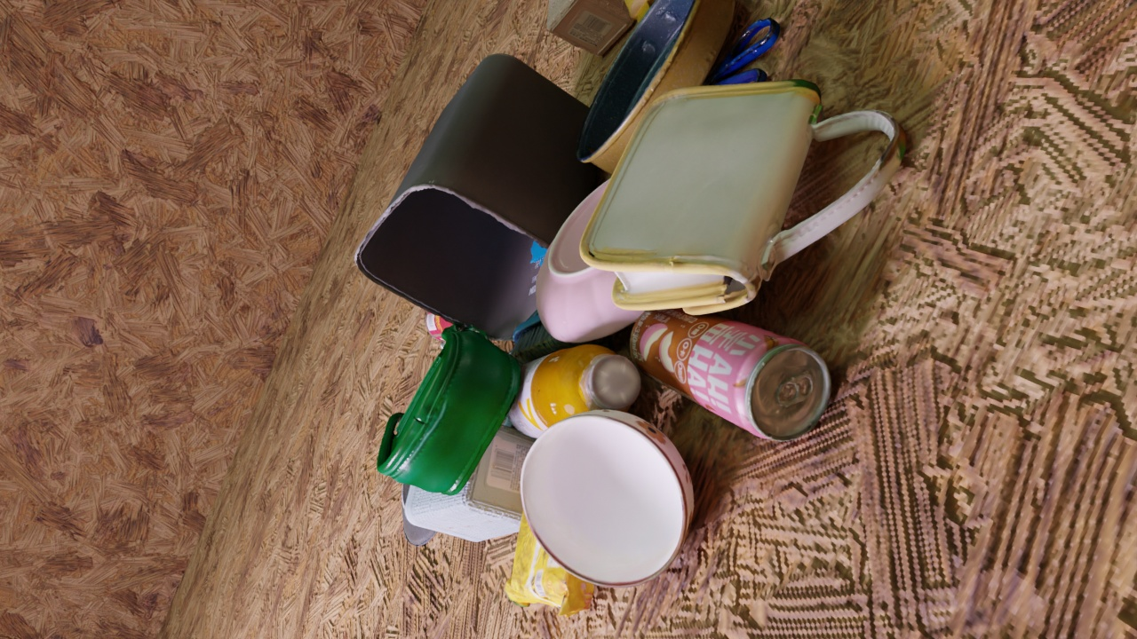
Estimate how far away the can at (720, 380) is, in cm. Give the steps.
Edge pixels: (638, 319), (824, 411)
Physical size ≈ 12.8 cm
Size in the image = √((824 - 638)² + (411 - 319)²) = 208 px
Focal length ≈ 820 px
Distance = focal length · physical size / size in the image = 820 · 12.8 / 208 = 50.5 cm
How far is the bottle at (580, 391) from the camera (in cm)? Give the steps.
Edge pixels: (507, 416), (640, 374)
Physical size ≈ 10.7 cm
Size in the image = √((640 - 507)² + (416 - 374)²) = 139 px
Distance = focal length · physical size / size in the image = 820 · 10.7 / 139 = 63.1 cm
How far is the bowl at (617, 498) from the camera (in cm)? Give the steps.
Edge pixels: (607, 410), (607, 587)
Physical size ≈ 11.6 cm
Size in the image = 587 - 410 = 177 px
Distance = focal length · physical size / size in the image = 820 · 11.6 / 177 = 53.7 cm
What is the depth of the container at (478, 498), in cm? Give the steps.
Edge pixels: (401, 490), (519, 490)
Physical size ≈ 10.6 cm
Size in the image = 519 - 401 = 118 px
Distance = focal length · physical size / size in the image = 820 · 10.6 / 118 = 73.7 cm
